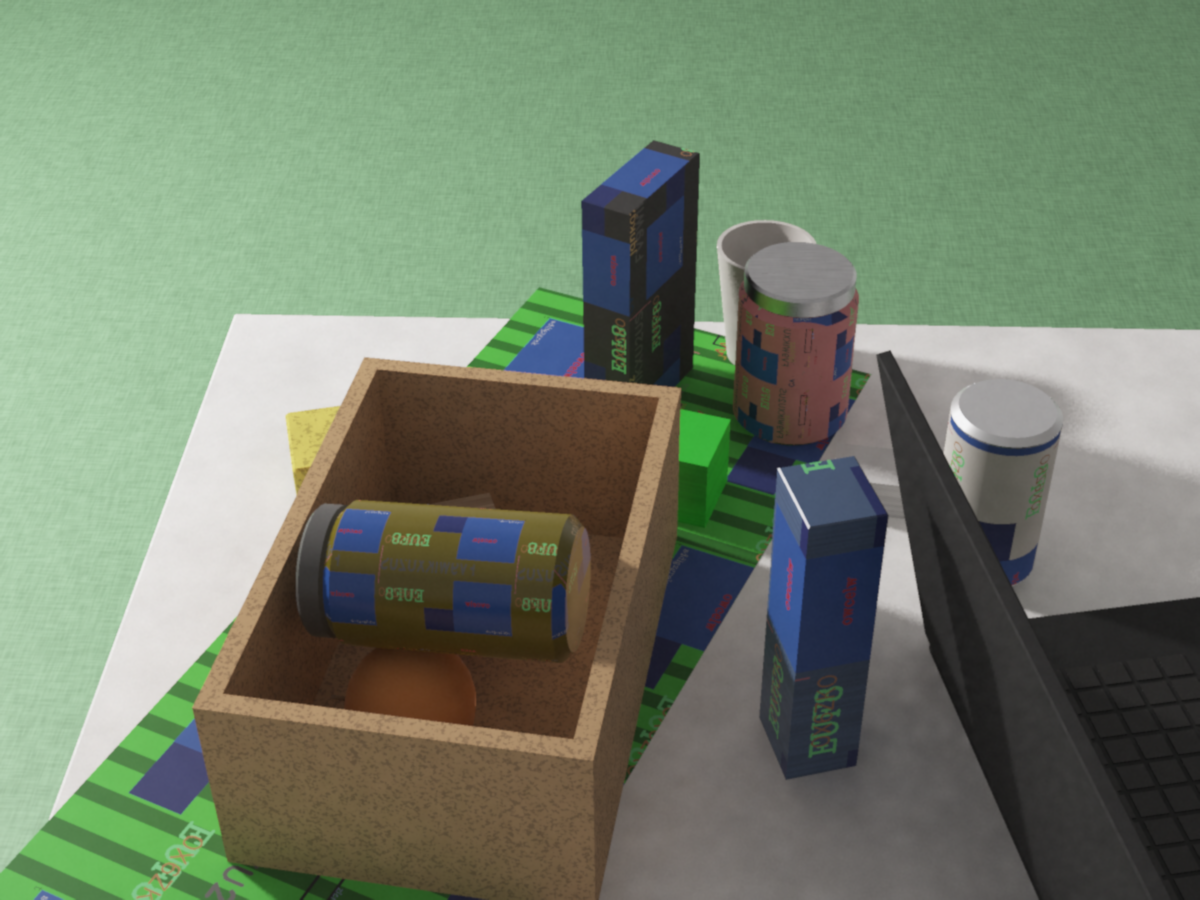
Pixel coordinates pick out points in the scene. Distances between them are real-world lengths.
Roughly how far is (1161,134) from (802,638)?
7.333 feet

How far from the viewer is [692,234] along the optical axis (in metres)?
1.18

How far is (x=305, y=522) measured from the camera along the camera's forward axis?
3.107ft

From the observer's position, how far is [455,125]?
2.90 meters

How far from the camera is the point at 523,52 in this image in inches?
122.89

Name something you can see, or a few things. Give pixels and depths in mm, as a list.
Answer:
- box (820, 614): 876 mm
- can (1005, 464): 1003 mm

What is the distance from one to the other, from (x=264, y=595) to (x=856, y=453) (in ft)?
1.40

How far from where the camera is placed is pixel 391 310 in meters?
2.47

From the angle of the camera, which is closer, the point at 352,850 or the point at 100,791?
the point at 352,850

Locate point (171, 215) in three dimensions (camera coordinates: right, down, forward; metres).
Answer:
(-0.673, -0.369, 2.680)

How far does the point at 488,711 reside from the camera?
3.250ft

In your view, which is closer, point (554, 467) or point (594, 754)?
point (594, 754)

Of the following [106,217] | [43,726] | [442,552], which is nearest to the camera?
[442,552]

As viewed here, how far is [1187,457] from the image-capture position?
117.3 cm

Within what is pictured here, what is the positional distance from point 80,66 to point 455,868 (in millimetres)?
2544

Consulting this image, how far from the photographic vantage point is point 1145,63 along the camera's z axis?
10.058 feet

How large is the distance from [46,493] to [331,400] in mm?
1053

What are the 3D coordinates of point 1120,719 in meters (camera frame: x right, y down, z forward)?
(0.296, 0.153, 0.970)
